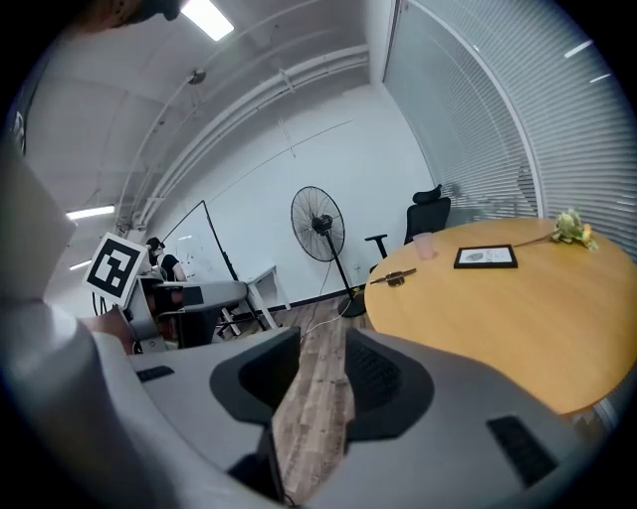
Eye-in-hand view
Question: Assess if pixel (300, 288) is at a larger distance from the camera than pixel (213, 247).
Answer: yes

Question: Distance of pixel (365, 142) from the lens in m? Use a full sentence.
Answer: In camera coordinates, pixel (365, 142) has a depth of 1.51 m.

Question: How far away from the viewer does pixel (208, 269) sit in m? Use a full sentence.
Answer: Pixel (208, 269) appears at a camera distance of 1.38 m.

Question: Give me the range from the camera to pixel (392, 277). [m] Use a full sentence.
Answer: From the lens, pixel (392, 277) is about 0.48 m away.

Question: depth of pixel (372, 181)
[m] Use a full sentence.
Answer: The camera is separated from pixel (372, 181) by 1.61 m.

